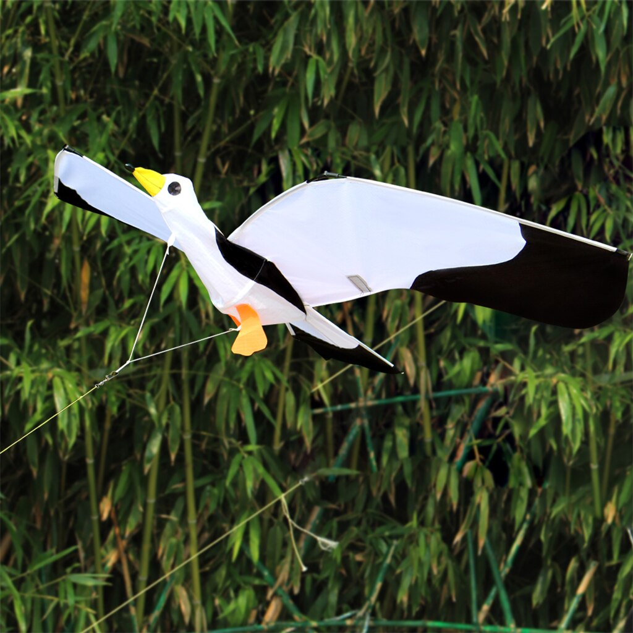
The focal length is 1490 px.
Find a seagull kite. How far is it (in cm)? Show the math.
Position in the image: (355, 252)
Edges: (58, 194), (621, 287)
Size in the image = √((621 − 58)² + (287 − 194)²) = 571 px
Real size ≈ 105.0 cm
Depth = focal length × real size / size in the image = 1490 × 105.0 / 571 = 274.0 cm
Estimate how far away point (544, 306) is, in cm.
272.2
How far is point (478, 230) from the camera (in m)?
2.683
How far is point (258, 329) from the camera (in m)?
2.760
